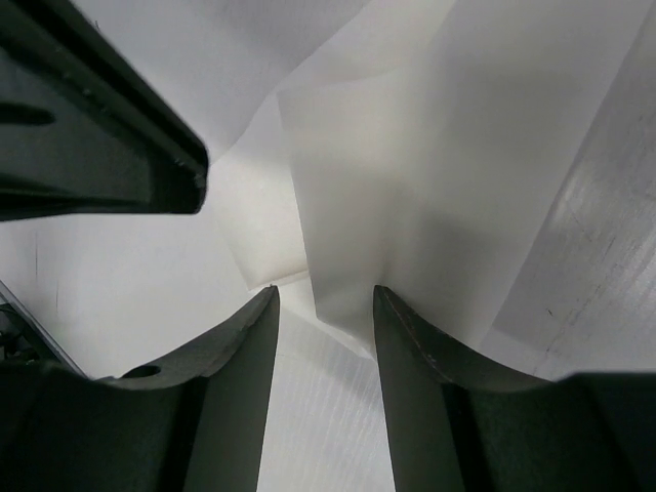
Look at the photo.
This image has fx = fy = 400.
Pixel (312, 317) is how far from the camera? I'd say 18.8 centimeters.
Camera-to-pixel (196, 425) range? About 6.2 centimeters from the camera.
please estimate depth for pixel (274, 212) That's 19.2 centimeters.
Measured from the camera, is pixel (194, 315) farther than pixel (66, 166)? yes
